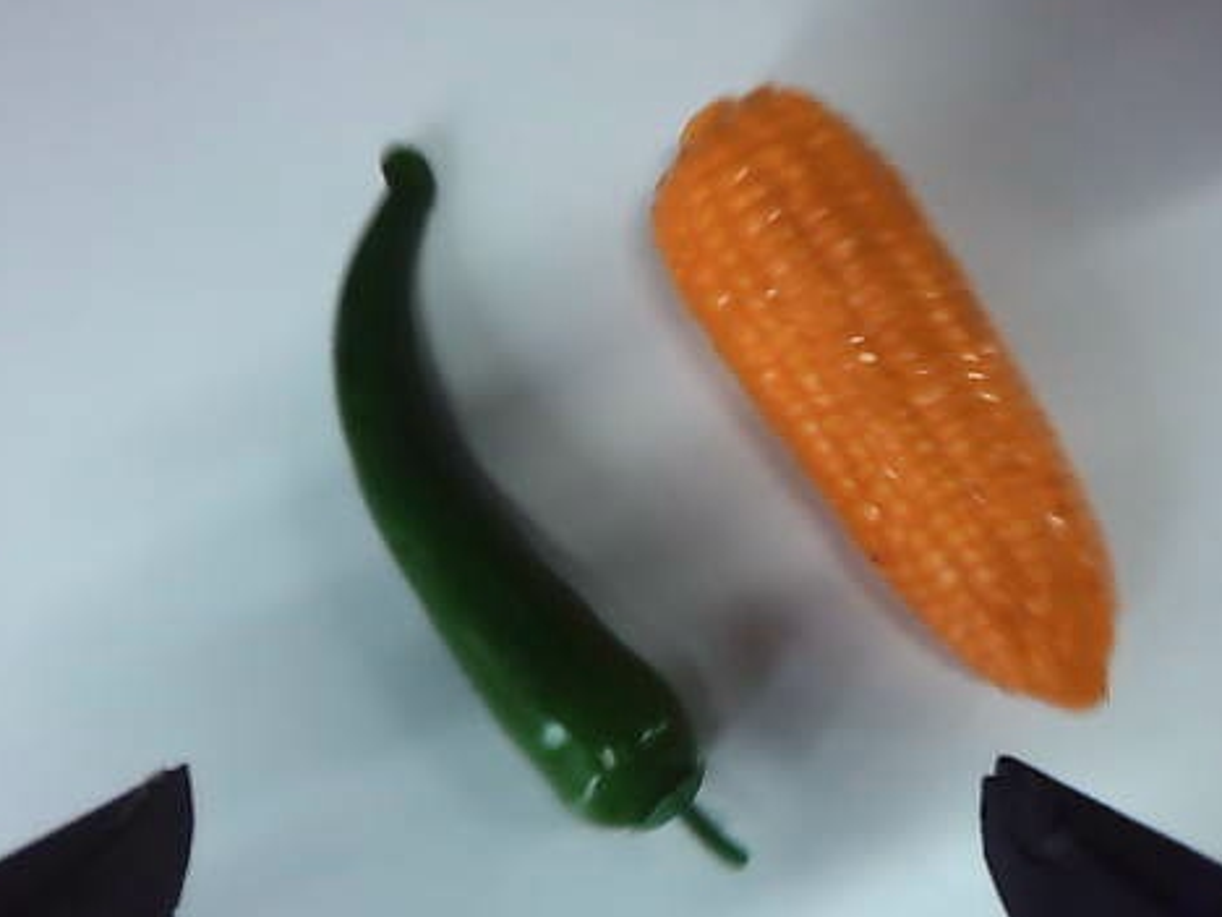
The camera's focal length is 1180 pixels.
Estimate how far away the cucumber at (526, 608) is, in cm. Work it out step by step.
Real size ~ 14.1 cm
Opposite edges: (357, 247), (629, 829)
Size in the image = sqrt((629 - 357)**2 + (829 - 247)**2) = 642 px
Depth = focal length * real size / size in the image = 1180 * 14.1 / 642 = 25.9 cm
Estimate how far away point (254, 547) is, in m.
0.29
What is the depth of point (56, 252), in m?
0.31
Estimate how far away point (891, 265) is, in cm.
21.9
